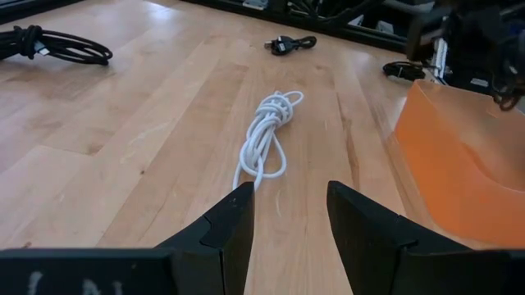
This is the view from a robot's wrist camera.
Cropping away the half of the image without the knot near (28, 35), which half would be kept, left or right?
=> left
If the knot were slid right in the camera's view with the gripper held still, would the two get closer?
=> yes
